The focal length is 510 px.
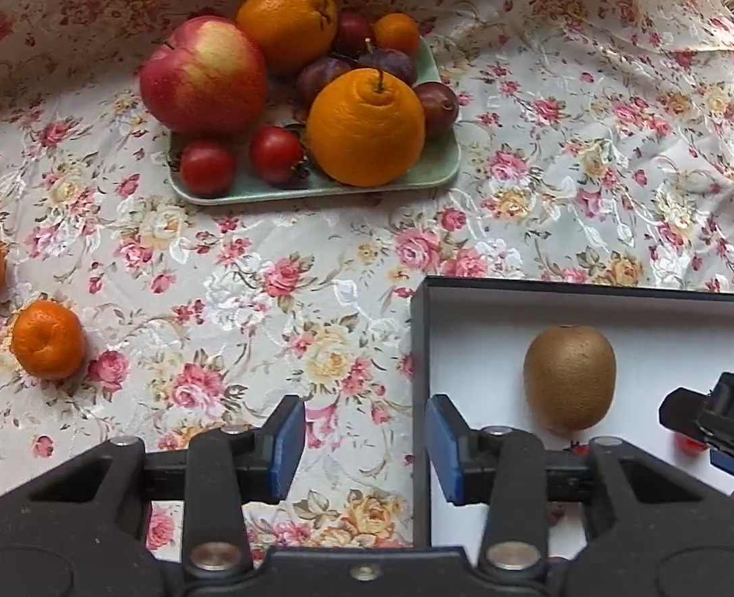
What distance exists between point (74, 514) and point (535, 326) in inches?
10.78

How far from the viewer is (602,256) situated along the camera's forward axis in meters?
0.32

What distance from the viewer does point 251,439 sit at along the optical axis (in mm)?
108

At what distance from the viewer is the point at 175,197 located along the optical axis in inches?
11.64

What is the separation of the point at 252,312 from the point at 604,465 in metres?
0.22

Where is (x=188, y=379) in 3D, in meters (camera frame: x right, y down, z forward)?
(-0.097, 0.044, 0.261)

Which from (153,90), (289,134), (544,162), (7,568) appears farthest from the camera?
(544,162)

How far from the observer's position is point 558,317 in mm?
294

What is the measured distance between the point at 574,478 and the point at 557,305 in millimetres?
209

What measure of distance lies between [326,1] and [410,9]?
0.09 metres

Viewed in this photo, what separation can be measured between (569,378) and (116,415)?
244mm

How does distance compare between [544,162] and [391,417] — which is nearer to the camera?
[391,417]

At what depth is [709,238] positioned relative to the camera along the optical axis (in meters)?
0.34

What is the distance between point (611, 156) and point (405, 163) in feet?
0.60

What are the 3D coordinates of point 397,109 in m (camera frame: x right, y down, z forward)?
(0.017, -0.102, 0.259)

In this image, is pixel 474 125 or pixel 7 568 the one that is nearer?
pixel 7 568

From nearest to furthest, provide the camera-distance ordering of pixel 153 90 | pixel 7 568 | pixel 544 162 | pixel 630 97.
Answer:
1. pixel 7 568
2. pixel 153 90
3. pixel 544 162
4. pixel 630 97

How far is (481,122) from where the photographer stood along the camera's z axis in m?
0.34

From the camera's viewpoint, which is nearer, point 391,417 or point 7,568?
point 7,568

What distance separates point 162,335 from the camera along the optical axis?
26.6cm

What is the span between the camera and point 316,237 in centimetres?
29.8

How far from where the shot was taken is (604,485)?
0.259 ft

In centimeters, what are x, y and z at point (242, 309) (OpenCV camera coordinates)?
(-7.0, 0.6, 27.7)
